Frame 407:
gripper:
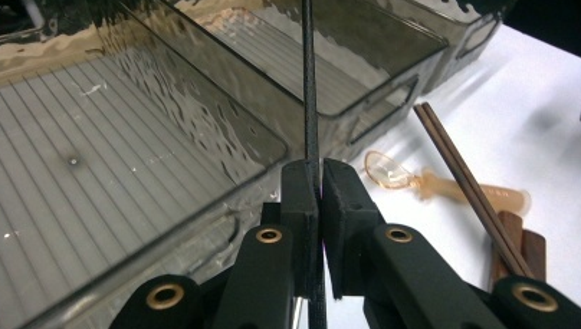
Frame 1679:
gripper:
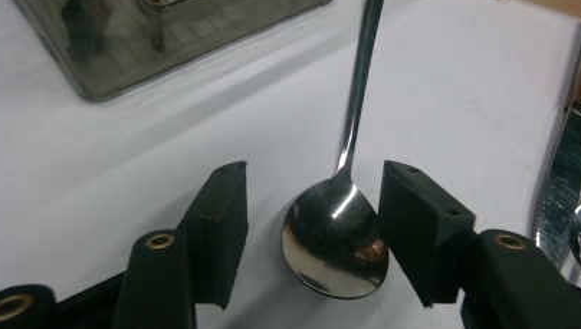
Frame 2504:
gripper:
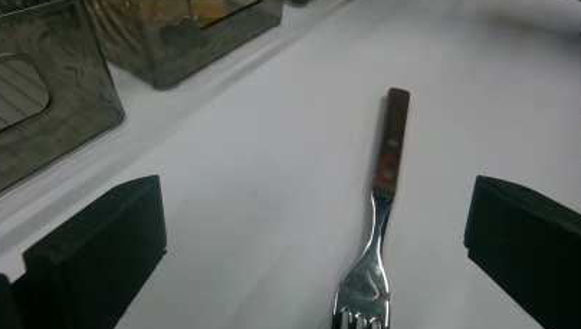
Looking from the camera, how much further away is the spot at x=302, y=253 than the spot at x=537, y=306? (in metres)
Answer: Approx. 0.087 metres.
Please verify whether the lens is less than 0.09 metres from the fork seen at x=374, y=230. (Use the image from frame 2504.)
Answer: Nope.
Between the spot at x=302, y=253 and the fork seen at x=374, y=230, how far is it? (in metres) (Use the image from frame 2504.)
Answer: Approx. 0.039 metres.
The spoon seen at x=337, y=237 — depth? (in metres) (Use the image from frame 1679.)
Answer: Approx. 0.097 metres.
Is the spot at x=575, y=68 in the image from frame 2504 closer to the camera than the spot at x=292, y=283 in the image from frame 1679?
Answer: Nope.
